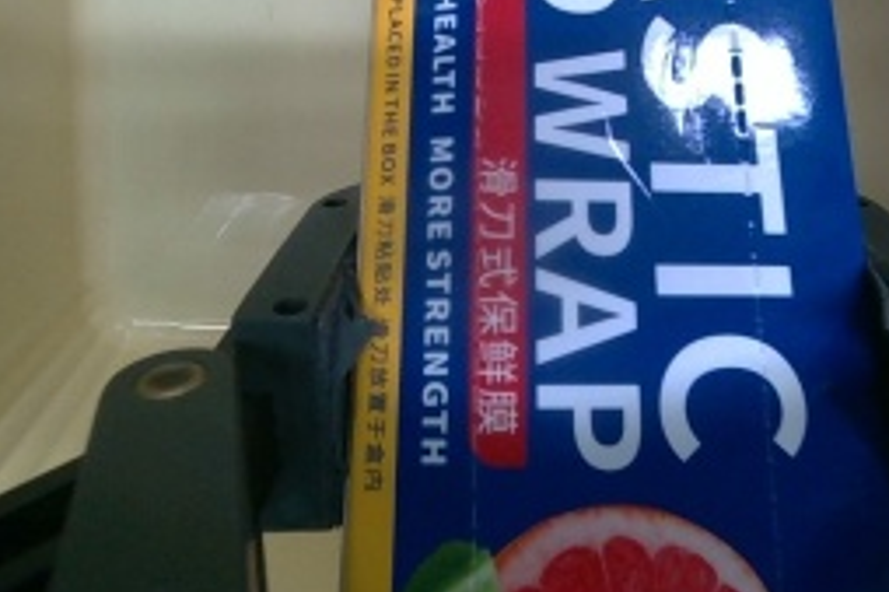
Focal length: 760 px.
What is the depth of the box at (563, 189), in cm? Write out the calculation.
True size ≈ 5.2 cm
Endpoints: (365, 189), (855, 189)
Size in pixels = 855 - 365 = 490 px
Distance from the camera = focal length × true size / size in pixels = 760 × 5.2 / 490 = 8.1 cm
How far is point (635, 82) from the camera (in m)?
0.082
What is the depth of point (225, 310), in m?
0.233
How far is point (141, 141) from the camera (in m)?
0.213
